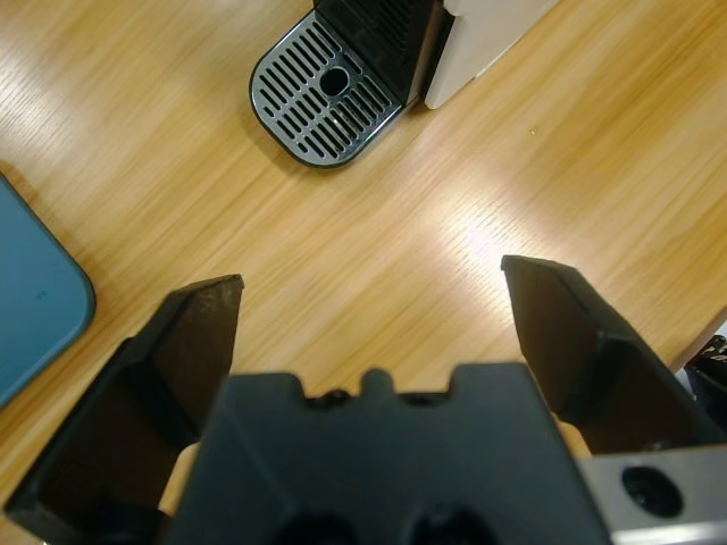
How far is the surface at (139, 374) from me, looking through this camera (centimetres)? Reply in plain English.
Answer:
Estimated at 7.1 centimetres.
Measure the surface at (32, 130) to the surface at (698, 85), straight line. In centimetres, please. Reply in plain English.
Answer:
Close to 50.4 centimetres.
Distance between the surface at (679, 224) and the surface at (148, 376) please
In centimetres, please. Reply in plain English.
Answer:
roughly 35.3 centimetres
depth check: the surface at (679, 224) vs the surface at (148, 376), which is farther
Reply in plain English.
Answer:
I think the surface at (679, 224).
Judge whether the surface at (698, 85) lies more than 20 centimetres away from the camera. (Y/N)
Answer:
Y.
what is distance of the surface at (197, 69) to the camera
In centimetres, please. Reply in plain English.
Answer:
That's 23.6 centimetres.
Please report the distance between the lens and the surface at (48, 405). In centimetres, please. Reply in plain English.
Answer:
It's 24.6 centimetres away.
